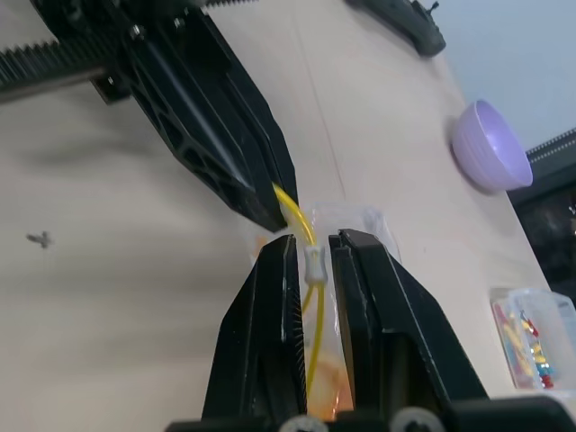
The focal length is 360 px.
So how far away from us is the surface at (263, 328) in this picture?
(a) 33 cm (b) 6 cm (c) 11 cm (d) 19 cm
(b) 6 cm
When you look at this photo, can you tell me which of the two, the surface at (220, 64) or the surface at (344, 120), is positioned farther away from the camera that took it?
(a) the surface at (220, 64) (b) the surface at (344, 120)
(b) the surface at (344, 120)
Need depth of the small pale slider @ (315, 263) from the camera.
(a) 6 cm (b) 19 cm (c) 10 cm
(c) 10 cm
Compute the depth of the surface at (379, 301) in camera coordinates.
(a) 31 cm (b) 7 cm (c) 14 cm (d) 67 cm
(b) 7 cm
Distance of the surface at (502, 243) from camera < 100 cm?
(a) Yes (b) No
(a) Yes
What's the as-the-crow-flies distance from the small pale slider @ (315, 263) to the surface at (502, 243)?
(a) 21 cm (b) 14 cm (c) 30 cm (d) 45 cm
(d) 45 cm
what depth is the surface at (20, 54) at
(a) 17 cm (b) 10 cm (c) 4 cm (d) 6 cm
(b) 10 cm
